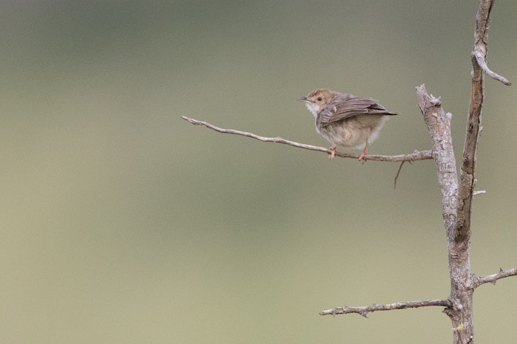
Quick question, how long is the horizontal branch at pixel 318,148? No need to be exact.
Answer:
About 190 mm.
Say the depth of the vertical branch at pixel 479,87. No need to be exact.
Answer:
Roughly 647 mm from the viewpoint.
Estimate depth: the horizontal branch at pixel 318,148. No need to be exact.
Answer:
Roughly 789 mm.
